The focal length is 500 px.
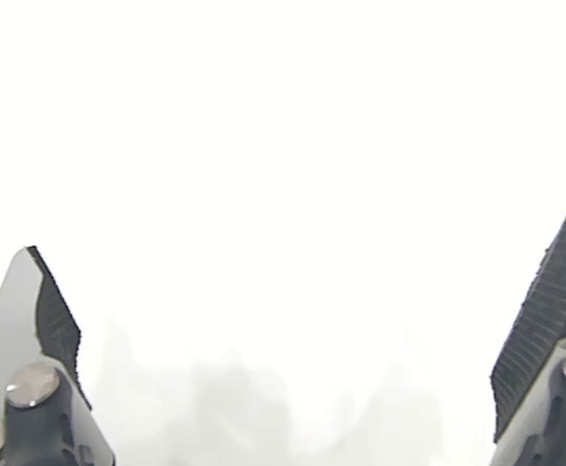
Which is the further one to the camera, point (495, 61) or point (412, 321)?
point (495, 61)

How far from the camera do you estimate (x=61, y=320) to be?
0.350 ft

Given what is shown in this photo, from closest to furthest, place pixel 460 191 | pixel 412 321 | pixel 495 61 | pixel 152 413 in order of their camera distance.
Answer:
1. pixel 152 413
2. pixel 412 321
3. pixel 460 191
4. pixel 495 61

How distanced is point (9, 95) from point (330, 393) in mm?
198

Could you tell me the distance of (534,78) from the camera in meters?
0.29

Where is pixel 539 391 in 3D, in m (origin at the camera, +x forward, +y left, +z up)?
(0.079, -0.039, -0.025)

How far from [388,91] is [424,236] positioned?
0.293 feet

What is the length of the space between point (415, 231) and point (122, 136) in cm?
14.1

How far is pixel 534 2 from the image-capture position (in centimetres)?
32.7

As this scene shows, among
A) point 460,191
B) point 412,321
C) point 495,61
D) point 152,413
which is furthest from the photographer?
point 495,61

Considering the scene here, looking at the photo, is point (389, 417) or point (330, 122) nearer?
point (389, 417)

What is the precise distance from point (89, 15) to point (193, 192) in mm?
129

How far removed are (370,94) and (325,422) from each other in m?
0.17

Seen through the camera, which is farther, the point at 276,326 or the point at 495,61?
the point at 495,61

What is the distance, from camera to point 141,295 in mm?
207

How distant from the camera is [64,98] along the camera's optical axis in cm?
24.9

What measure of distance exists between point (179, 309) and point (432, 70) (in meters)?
0.19

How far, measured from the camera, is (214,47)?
0.28 m

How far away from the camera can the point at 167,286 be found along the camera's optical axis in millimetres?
209

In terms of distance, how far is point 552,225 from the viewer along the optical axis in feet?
0.79

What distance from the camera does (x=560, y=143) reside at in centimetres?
26.6

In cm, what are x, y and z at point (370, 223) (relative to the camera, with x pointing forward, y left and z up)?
(23.2, -3.9, 0.4)

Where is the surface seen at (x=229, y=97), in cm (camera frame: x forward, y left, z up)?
(25.9, 2.8, 6.8)
